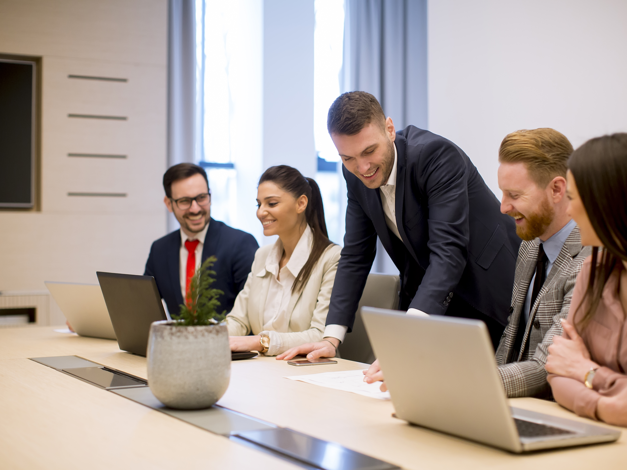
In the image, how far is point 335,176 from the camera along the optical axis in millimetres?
5108

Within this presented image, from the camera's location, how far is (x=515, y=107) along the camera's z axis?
321cm

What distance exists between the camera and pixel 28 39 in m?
3.90

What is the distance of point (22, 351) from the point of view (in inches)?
77.7

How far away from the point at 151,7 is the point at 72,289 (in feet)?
8.13

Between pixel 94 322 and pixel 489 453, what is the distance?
1703 millimetres

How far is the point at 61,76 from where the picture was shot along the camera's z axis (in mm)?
3927

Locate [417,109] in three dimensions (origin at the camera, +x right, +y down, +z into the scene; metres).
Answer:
(0.83, -1.00, 5.17)

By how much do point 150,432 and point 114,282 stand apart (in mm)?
895

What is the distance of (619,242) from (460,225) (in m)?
0.78

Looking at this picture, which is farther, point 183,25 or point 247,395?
point 183,25

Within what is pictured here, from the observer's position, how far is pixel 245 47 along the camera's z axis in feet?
15.4

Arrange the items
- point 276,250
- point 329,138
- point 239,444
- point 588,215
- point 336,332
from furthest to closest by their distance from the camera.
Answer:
point 329,138 > point 276,250 > point 336,332 > point 588,215 > point 239,444

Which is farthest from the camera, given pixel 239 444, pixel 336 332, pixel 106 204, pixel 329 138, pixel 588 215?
pixel 329 138

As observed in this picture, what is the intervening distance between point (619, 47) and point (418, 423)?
7.70 feet

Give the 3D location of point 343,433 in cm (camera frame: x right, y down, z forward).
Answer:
(5, 32, 104)

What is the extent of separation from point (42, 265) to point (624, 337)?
3.50 meters

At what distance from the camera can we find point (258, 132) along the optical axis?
4617 mm

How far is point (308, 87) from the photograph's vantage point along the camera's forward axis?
4.69 metres

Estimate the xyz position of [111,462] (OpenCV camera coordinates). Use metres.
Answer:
(-0.27, 0.31, 0.89)

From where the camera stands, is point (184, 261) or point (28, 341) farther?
point (184, 261)

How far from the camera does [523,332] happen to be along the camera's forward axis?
68.4 inches
